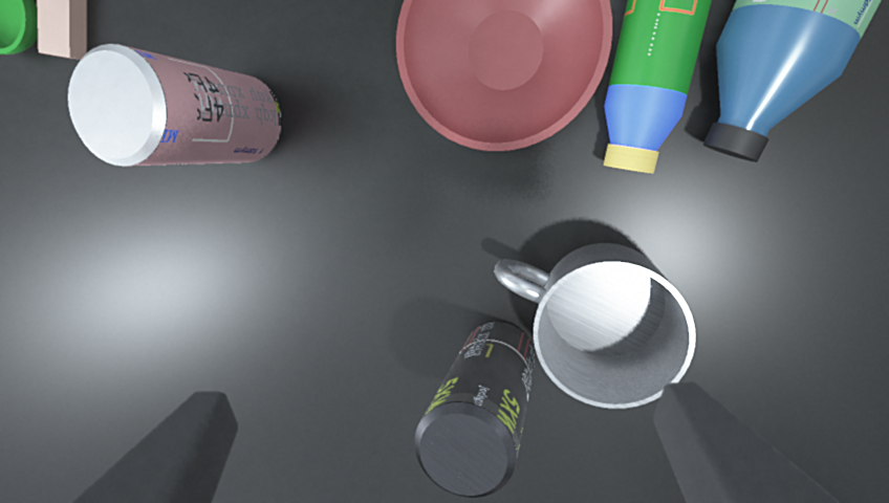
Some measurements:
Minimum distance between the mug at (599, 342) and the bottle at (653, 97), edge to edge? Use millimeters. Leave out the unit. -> 50
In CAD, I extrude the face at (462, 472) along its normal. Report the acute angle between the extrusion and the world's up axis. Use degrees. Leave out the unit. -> 0
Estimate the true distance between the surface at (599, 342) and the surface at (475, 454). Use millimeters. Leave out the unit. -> 147
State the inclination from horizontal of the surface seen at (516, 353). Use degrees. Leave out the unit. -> 90
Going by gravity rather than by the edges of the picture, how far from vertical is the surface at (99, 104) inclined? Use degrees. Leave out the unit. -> 90
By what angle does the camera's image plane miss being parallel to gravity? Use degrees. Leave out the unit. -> 72
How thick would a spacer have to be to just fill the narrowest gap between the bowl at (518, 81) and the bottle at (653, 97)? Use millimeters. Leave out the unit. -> 7
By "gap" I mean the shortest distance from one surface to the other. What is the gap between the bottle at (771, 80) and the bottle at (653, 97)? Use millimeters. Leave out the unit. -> 8
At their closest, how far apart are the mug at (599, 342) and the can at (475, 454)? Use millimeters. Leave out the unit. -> 16
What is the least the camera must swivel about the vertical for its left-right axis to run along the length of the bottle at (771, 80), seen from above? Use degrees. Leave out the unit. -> 70
